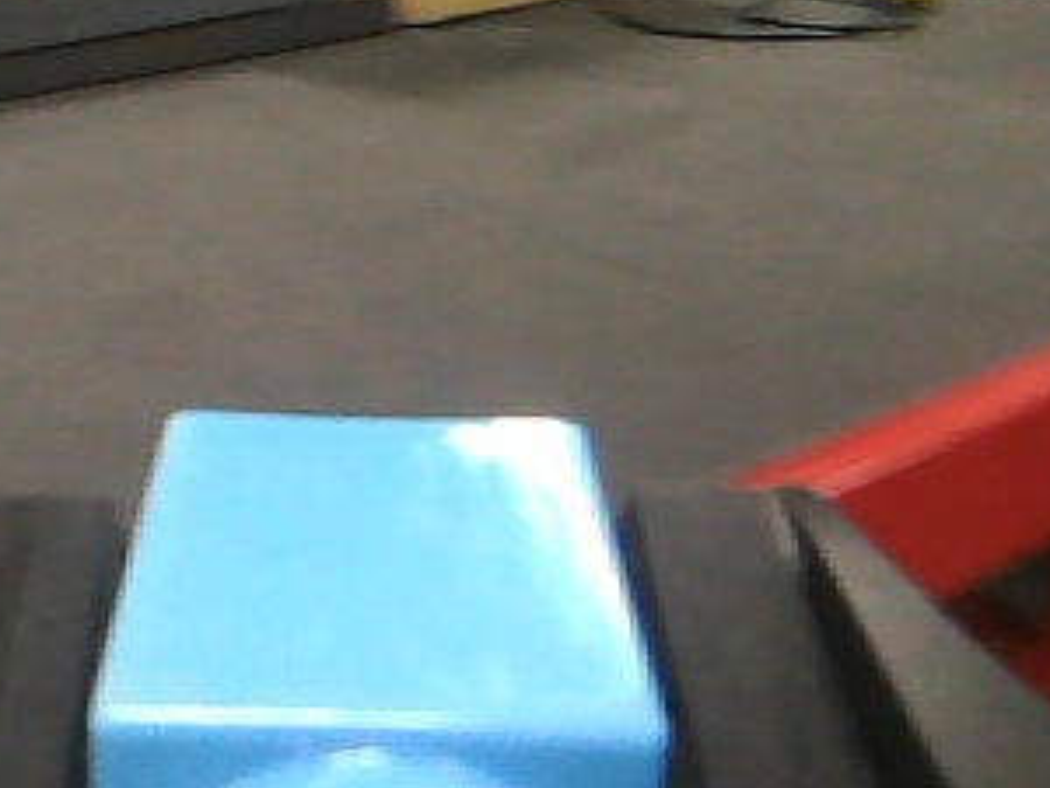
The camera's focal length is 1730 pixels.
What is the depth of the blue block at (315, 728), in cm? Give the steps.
Real span ≈ 3.3 cm
Endpoints: (89, 728), (670, 728)
Apparent span = 670 - 89 = 581 px
Depth = focal length × real span / apparent span = 1730 × 3.3 / 581 = 9.8 cm
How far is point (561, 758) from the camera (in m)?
0.088
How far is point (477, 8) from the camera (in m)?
2.177
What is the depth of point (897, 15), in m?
2.096
